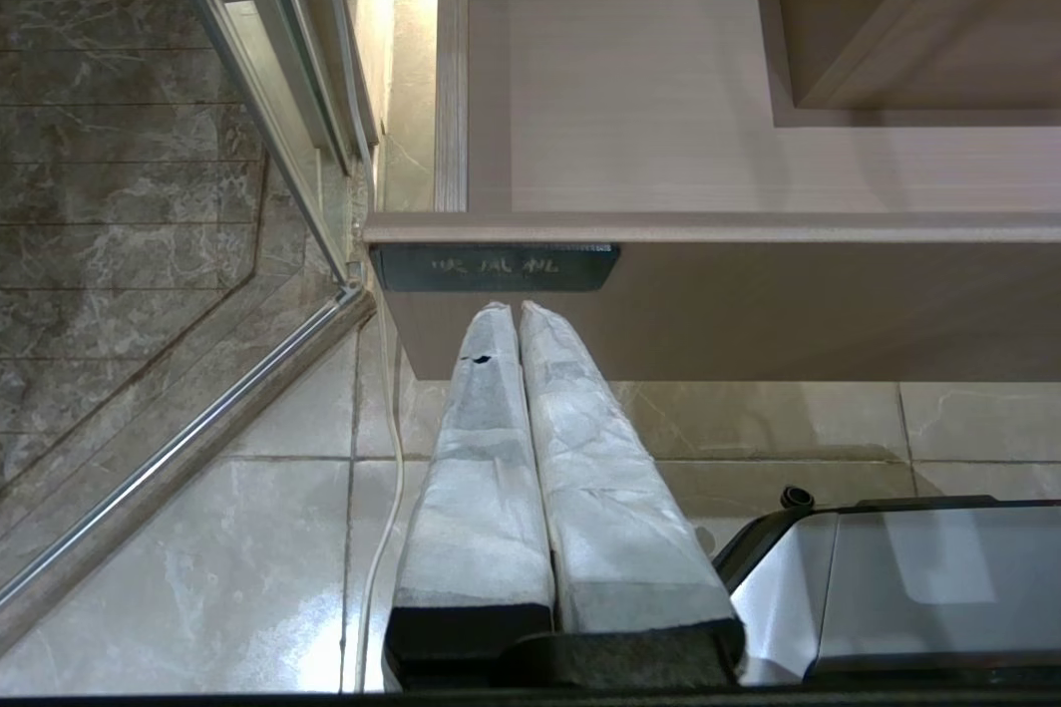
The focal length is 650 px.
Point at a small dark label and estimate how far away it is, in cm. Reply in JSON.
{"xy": [494, 266], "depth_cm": 25.7}
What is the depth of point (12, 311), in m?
0.677
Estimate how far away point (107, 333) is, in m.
0.669
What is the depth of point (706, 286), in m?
0.280
